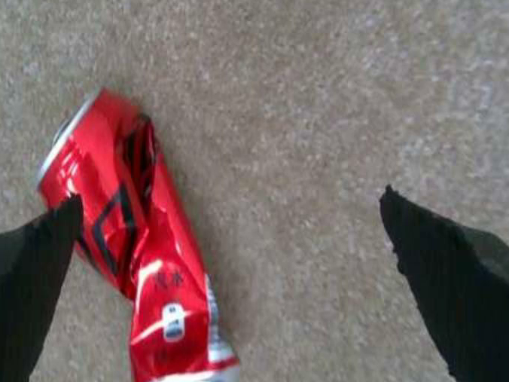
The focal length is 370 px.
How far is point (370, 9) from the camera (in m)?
0.180
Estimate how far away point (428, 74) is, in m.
0.179
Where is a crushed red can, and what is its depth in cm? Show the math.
Pixel: (106, 160)
Edges: (92, 265), (191, 227)
Apparent size = √((191 − 92)² + (265 − 227)²) = 106 px
True size ≈ 4.9 cm
Depth = focal length × true size / apparent size = 370 × 4.9 / 106 = 17.1 cm
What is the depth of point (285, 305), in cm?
20.0
